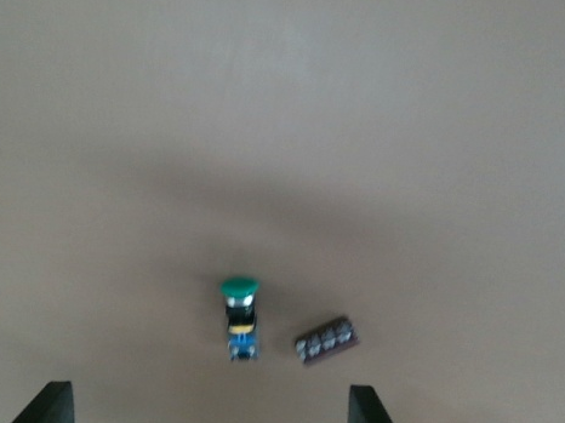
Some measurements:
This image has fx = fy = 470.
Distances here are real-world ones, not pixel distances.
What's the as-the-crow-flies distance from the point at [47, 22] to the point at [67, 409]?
approx. 407 mm
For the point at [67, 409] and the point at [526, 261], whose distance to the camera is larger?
the point at [526, 261]
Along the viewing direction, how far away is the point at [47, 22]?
approx. 428 mm
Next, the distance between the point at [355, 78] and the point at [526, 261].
approx. 252 mm
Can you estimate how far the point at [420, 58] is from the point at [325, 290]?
approx. 241 mm
